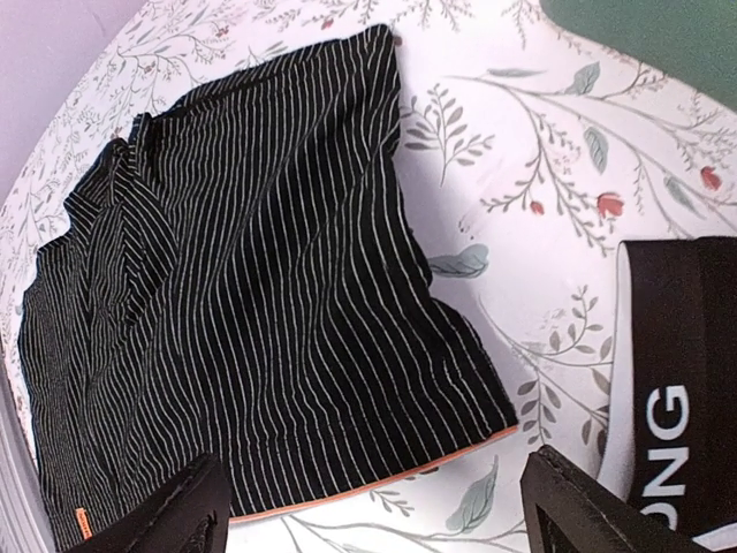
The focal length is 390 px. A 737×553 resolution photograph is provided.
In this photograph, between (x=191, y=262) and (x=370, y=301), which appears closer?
(x=370, y=301)

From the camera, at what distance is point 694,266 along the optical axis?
0.362 feet

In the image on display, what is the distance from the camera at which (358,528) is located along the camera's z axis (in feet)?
0.428

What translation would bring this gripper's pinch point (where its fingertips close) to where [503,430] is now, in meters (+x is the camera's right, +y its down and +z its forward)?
(0.042, -0.001, 0.023)

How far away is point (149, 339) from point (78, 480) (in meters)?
0.124

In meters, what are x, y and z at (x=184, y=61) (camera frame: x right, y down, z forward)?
(-0.154, -0.176, 0.268)

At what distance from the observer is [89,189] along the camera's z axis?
241mm

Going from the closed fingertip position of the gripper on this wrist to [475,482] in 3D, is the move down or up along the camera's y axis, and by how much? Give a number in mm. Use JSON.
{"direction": "down", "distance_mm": 22}

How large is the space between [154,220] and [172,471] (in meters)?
0.142

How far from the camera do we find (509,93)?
160 millimetres

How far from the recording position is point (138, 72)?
0.982ft

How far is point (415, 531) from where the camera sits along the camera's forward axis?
124 millimetres

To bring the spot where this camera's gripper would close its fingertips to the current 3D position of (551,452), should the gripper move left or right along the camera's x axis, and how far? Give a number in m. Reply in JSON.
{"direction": "right", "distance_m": 0.044}

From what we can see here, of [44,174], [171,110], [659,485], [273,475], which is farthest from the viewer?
[44,174]

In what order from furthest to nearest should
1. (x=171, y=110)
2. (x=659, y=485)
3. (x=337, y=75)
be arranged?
(x=171, y=110)
(x=337, y=75)
(x=659, y=485)

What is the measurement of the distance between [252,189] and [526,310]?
14.0cm

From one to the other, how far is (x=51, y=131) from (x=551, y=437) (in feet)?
1.889

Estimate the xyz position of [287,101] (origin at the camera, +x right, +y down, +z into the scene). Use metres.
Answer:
(-0.046, -0.095, 0.201)

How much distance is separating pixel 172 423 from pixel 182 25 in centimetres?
35.0

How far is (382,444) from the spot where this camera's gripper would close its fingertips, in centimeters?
3.7

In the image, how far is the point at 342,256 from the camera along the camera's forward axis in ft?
0.466

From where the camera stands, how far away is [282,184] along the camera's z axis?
0.167m

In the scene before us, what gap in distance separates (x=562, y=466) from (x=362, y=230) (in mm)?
100

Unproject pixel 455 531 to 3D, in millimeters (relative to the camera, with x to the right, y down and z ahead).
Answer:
(31, 94, 119)

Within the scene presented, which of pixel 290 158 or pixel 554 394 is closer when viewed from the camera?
pixel 554 394

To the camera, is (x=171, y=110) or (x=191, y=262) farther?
(x=171, y=110)

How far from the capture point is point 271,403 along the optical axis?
0.490ft
